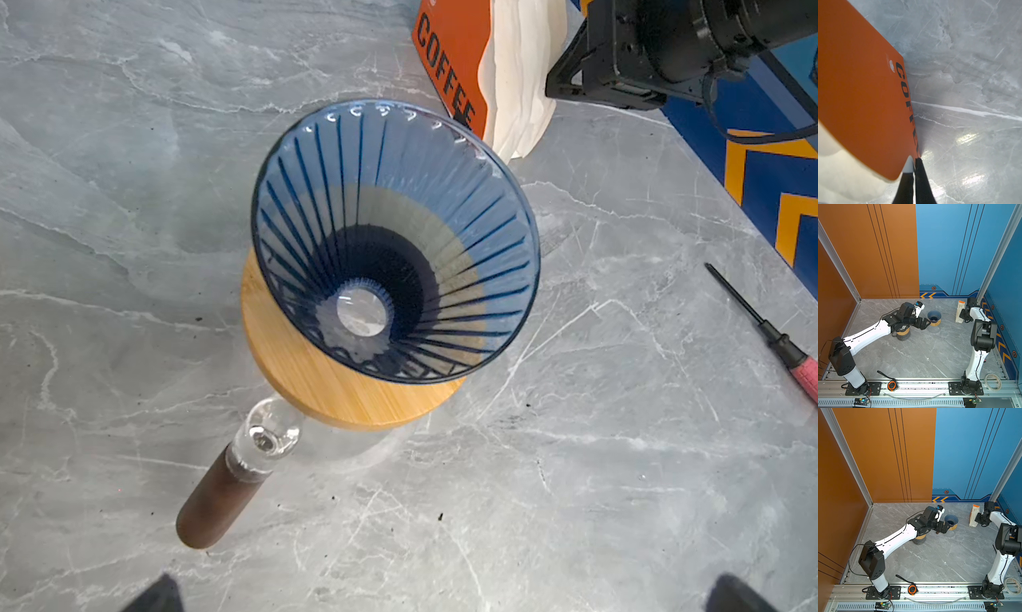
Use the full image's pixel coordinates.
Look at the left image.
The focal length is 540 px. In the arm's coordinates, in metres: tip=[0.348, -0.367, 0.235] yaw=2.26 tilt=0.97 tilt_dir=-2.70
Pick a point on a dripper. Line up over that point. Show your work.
Dripper: at (395, 239)
Going straight down, the gripper lands at: (301, 594)
Gap right in the picture ~ 0.009 m
Gap up in the picture ~ 0.125 m
Picture right, in the arm's axes = (cos(yaw), sin(yaw)) = (cos(2.26), sin(2.26)) = (-0.636, 0.772)
Picture up, in the arm's axes = (-sin(yaw), cos(yaw)) = (-0.772, -0.636)
Move = gap right * picture right + gap up * picture up = 0.009 * (-0.636, 0.772) + 0.125 * (-0.772, -0.636) = (-0.102, -0.073) m
Goal = tip + move = (0.348, -0.367) + (-0.102, -0.073) = (0.246, -0.440) m
Length of the move = sqrt((-0.102)**2 + (-0.073)**2) = 0.125 m
Lined up already (within 0.02 m)? 0.125 >= 0.02, so no
